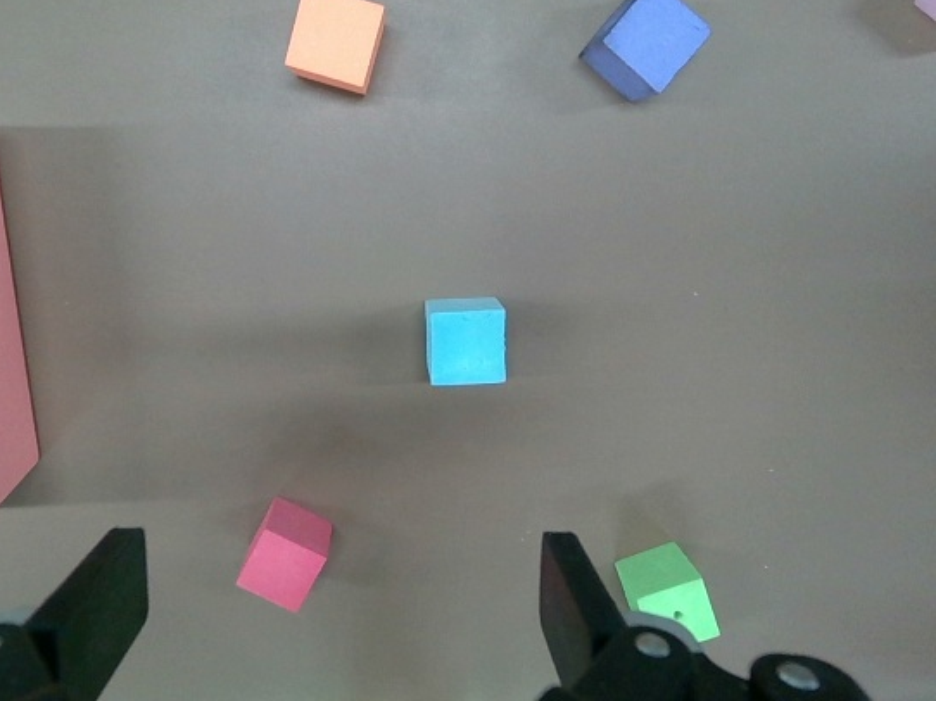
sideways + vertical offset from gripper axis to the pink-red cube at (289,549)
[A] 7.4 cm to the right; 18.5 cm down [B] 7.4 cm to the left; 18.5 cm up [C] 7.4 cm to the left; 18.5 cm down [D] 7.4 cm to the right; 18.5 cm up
[C]
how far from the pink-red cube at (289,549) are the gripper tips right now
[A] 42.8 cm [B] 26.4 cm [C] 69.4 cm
[A]
